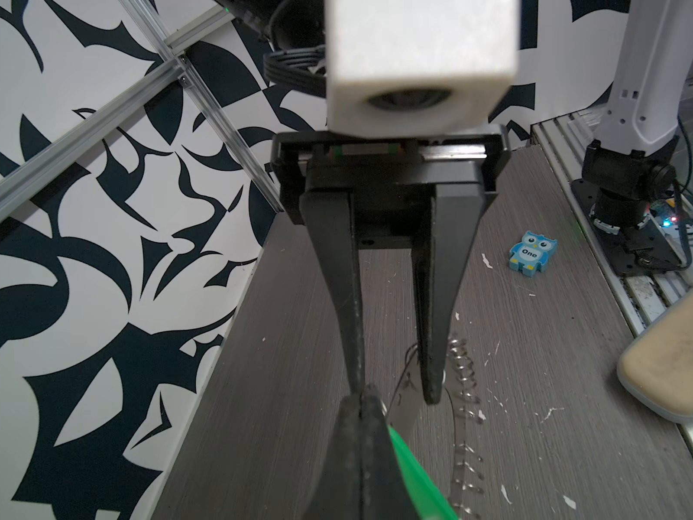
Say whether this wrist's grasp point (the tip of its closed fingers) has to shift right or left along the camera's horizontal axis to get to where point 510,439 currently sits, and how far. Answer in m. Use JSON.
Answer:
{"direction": "right", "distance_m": 0.195}

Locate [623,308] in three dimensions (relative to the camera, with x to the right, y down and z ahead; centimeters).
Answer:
(37.0, 6.0, 37.4)

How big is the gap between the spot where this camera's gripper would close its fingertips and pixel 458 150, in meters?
0.103

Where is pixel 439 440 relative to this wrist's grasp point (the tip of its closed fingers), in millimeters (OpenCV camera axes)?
(118, 171, 284)

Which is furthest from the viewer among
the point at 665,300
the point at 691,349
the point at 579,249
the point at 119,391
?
the point at 119,391

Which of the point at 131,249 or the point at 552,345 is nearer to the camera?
the point at 552,345

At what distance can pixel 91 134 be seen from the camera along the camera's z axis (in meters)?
0.490

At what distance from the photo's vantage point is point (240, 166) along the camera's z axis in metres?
0.831

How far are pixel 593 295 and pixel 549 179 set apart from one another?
0.810 ft

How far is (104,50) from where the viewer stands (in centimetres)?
54.4

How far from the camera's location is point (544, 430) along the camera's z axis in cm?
34.1

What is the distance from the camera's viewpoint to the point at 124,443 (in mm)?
504

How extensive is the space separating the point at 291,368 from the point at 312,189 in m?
0.485

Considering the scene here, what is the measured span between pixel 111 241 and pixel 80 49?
31.3 centimetres

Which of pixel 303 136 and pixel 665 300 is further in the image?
pixel 665 300

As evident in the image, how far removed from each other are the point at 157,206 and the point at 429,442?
0.632 m

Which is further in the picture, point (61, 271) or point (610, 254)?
point (61, 271)

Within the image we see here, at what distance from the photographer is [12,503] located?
1.296 ft

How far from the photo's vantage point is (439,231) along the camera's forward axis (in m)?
0.108

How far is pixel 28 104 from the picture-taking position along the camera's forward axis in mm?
444

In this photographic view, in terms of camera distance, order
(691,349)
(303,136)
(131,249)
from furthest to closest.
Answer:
(131,249), (691,349), (303,136)

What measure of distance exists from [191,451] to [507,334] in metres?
0.560

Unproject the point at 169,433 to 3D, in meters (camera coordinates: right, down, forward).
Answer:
(-0.327, 0.301, 0.566)

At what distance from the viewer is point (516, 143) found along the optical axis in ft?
2.276

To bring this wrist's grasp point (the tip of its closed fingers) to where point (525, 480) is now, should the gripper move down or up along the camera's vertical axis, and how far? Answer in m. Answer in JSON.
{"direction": "down", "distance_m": 0.182}

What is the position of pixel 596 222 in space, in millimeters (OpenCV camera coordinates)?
(394, -55, 439)

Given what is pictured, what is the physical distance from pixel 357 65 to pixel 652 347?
1.440 feet
